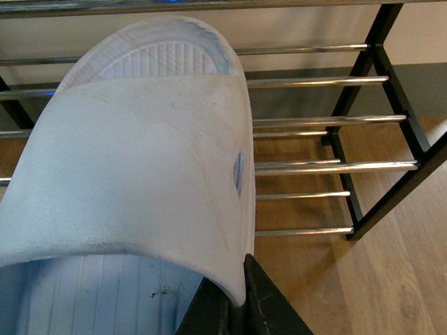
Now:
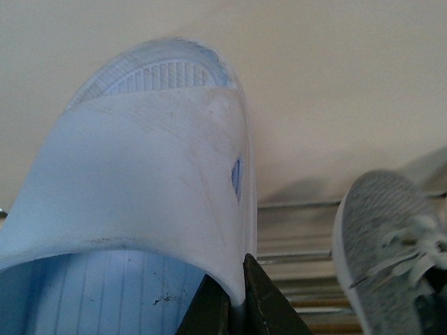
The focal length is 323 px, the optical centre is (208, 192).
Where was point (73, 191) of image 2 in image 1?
moved
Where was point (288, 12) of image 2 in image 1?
out of view
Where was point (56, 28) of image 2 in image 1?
out of view
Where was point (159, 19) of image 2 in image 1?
out of view
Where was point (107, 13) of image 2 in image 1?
out of view
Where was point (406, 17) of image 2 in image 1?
out of view
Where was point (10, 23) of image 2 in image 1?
out of view
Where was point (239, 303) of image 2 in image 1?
on the gripper
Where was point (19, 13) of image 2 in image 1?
out of view
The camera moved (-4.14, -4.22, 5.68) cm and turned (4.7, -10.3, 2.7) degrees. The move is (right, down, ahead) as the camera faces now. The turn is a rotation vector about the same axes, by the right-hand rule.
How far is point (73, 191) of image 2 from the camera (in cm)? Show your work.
Same point in image 1: it moved, so can't triangulate
Depth ≈ 8.1 cm
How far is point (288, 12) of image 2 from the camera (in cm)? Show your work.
Same point in image 1: out of view, so can't triangulate
Depth ≈ 22.2 cm
